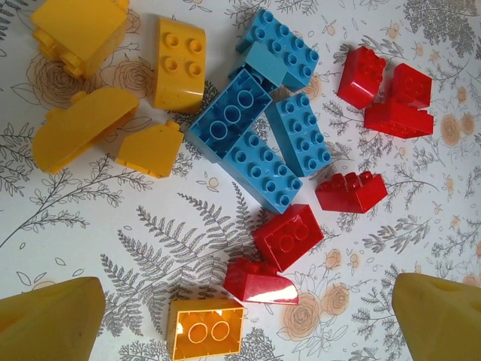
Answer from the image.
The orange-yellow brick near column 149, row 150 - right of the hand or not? no
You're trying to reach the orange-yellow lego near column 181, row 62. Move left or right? left
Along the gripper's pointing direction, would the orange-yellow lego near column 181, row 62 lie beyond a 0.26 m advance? no
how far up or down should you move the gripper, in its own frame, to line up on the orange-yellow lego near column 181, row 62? up: 0.058 m
